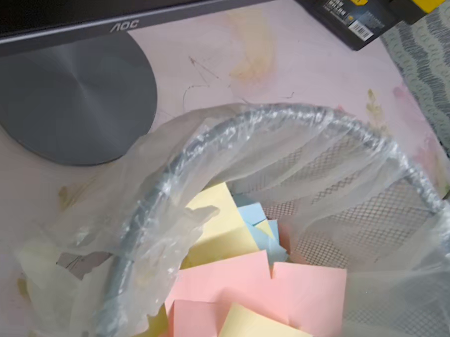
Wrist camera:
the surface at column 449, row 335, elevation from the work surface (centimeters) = 24.1
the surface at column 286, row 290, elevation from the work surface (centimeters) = 18.3
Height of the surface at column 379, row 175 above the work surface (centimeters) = 24.9
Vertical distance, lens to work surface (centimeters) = 39.1
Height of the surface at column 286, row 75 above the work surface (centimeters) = 0.0
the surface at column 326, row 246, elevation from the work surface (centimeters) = 17.7
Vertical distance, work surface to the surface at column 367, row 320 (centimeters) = 18.9
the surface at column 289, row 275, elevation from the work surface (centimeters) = 18.6
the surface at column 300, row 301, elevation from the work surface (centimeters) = 18.1
